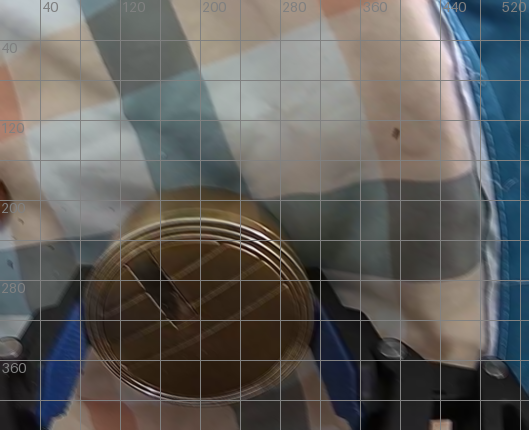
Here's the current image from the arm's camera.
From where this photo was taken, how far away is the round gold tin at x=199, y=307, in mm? 98 mm or so.
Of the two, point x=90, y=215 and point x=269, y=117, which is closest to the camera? The closer one is point x=269, y=117.
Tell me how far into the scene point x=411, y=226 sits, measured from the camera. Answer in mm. Depth: 97 mm.
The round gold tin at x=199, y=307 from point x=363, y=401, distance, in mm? Roughly 50 mm in a straight line.
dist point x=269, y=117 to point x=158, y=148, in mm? It comes to 35 mm.
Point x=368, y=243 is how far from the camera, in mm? 105 mm, roughly.
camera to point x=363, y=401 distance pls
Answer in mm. About 71 mm.
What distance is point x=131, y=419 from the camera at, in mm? Close to 140 mm.
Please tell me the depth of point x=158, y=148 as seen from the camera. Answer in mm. The camera is 107 mm from point x=158, y=148.
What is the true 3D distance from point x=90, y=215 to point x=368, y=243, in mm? About 89 mm, straight-line.
